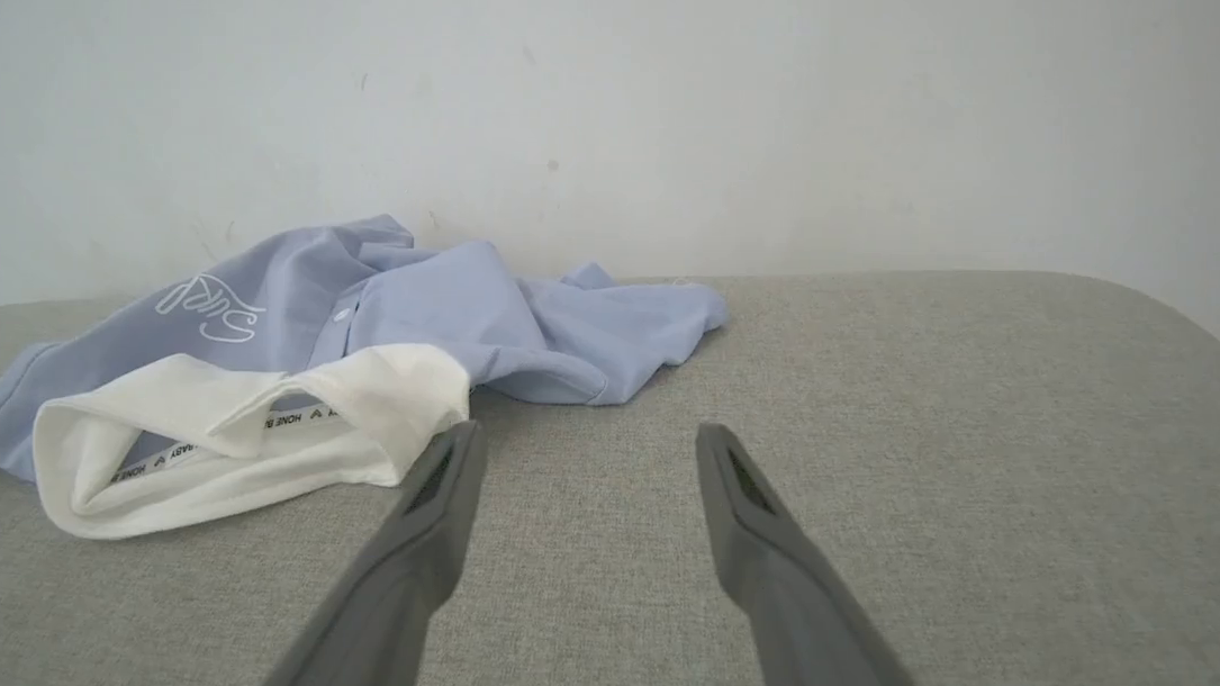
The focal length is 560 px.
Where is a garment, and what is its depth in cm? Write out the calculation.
Position in the image: (252, 454)
Edges: (35, 468), (467, 384)
Span in pixels = sqrt((467 - 35)^2 + (468 - 384)^2) = 440 px
Real span: about 18.8 cm
Depth = focal length * real span / span in pixels = 560 * 18.8 / 440 = 23.9 cm
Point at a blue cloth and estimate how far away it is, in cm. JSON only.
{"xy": [332, 291], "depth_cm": 36.4}
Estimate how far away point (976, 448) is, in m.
0.24
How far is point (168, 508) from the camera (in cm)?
22.4
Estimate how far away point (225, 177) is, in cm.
54.1
